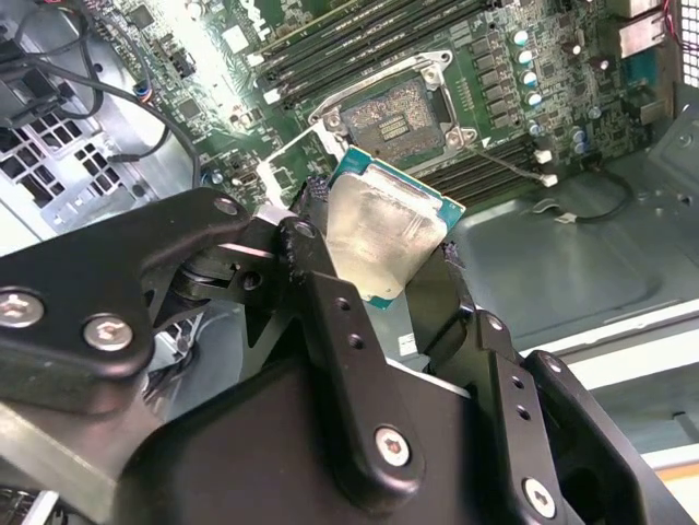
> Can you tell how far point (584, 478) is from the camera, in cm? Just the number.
9.0
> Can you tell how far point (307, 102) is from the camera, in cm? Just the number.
29.2
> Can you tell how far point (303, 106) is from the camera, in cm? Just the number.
29.4
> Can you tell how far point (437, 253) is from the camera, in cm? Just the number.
14.9
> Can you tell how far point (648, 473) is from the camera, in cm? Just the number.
8.6
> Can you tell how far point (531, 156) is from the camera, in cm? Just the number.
30.4
